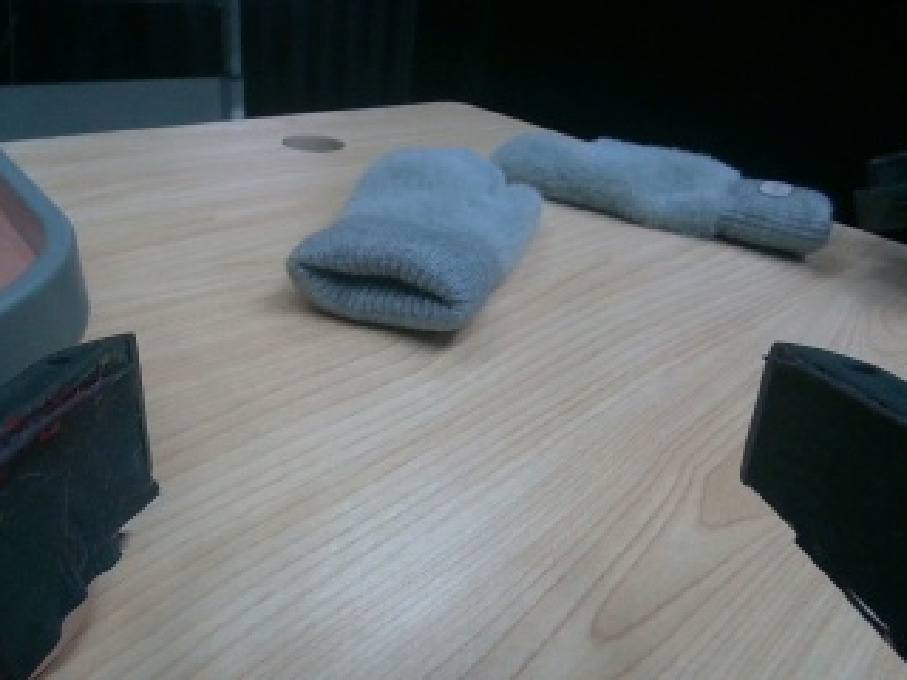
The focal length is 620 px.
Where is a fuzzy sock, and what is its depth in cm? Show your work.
Position in the image: (661, 188)
Edges: (497, 155), (831, 222)
Size in pixels = √((831 − 497)² + (222 − 155)²) = 341 px
Physical size ≈ 21.1 cm
Distance from the camera = focal length × physical size / size in pixels = 620 × 21.1 / 341 = 38.4 cm
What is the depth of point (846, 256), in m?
0.397
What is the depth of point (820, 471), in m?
0.077
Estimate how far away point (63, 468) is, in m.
0.069
